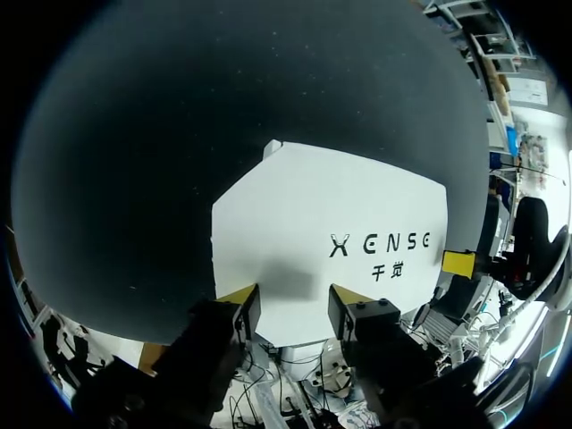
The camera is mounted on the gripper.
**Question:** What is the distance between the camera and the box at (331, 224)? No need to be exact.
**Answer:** Seen from the camera, the box at (331, 224) lies at a depth of 12 cm.

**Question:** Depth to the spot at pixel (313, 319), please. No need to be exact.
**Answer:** Looking through the camera, the spot at pixel (313, 319) is about 13 cm away.

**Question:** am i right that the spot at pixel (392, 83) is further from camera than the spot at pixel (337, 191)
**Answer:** Yes

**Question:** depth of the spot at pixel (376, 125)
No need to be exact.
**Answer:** From the viewpoint of this photo, the spot at pixel (376, 125) is 16 cm away.

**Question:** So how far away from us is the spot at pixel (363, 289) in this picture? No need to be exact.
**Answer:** The spot at pixel (363, 289) is at a depth of 14 cm.

